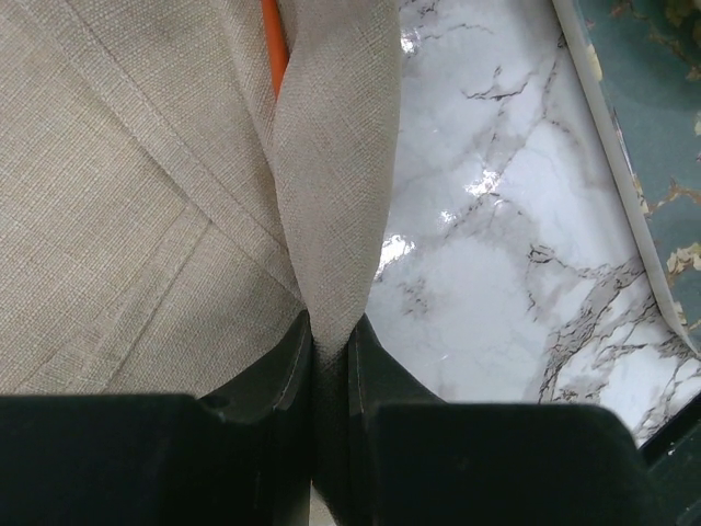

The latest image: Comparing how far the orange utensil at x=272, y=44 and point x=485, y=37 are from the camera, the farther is point x=485, y=37.
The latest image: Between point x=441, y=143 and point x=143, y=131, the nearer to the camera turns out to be point x=143, y=131.
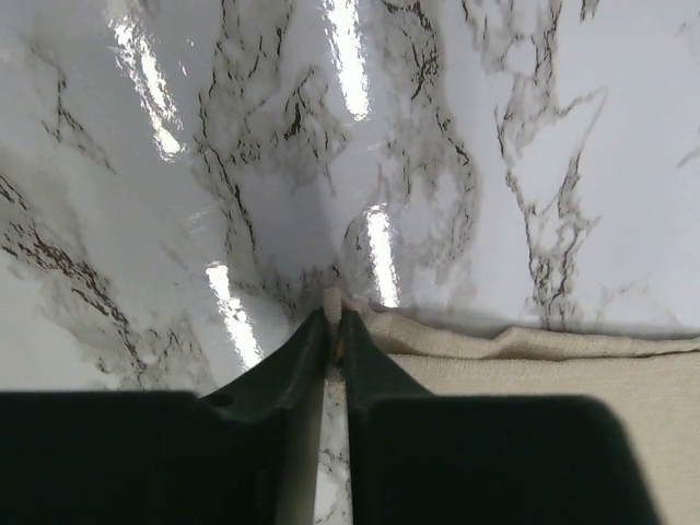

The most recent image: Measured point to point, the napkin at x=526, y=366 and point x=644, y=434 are 9.0 cm apart.
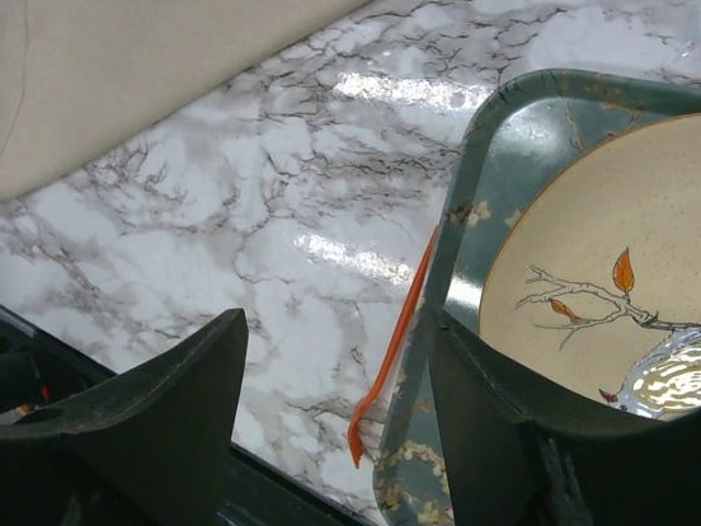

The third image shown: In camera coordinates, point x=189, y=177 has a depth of 40.0 cm.
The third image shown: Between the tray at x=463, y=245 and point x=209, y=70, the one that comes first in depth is the tray at x=463, y=245.
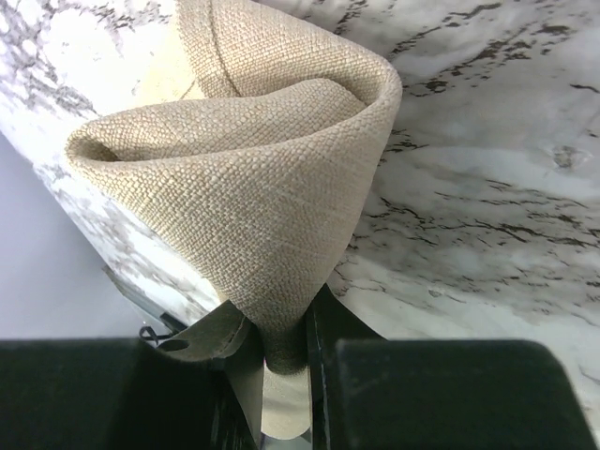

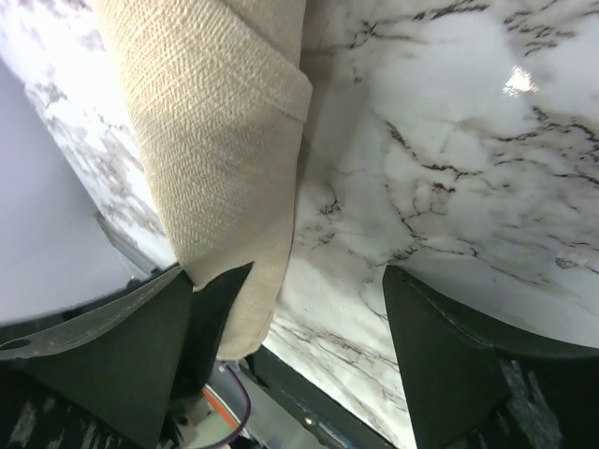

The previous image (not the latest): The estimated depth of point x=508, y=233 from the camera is 10.3 cm.
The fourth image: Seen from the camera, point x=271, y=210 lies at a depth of 8.1 cm.
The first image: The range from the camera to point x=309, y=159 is 11.8 cm.
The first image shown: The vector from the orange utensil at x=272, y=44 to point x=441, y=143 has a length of 7.3 cm.
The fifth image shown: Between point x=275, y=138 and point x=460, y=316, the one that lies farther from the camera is point x=275, y=138.
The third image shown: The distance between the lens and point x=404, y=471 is 34.2 cm.
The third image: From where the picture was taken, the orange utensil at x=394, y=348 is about 33.0 cm away.
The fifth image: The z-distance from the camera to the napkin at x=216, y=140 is 10.2 cm.
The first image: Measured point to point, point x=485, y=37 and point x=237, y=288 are 13.5 cm apart.
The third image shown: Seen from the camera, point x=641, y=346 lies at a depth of 24.5 cm.
